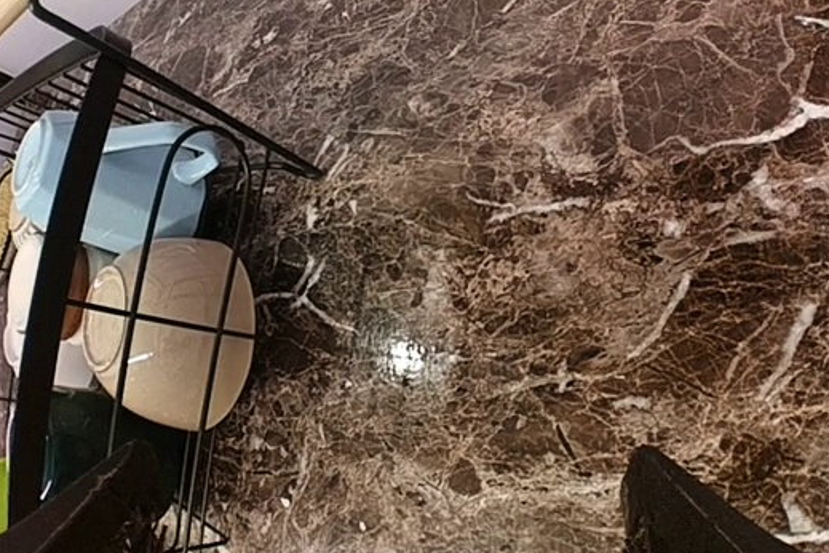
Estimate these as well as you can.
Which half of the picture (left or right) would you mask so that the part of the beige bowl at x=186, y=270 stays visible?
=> right
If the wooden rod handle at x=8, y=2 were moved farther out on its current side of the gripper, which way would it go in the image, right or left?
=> left
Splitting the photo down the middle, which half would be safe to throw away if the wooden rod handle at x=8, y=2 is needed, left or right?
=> right
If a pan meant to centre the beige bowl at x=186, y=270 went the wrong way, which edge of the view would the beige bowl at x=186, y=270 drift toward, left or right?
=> left
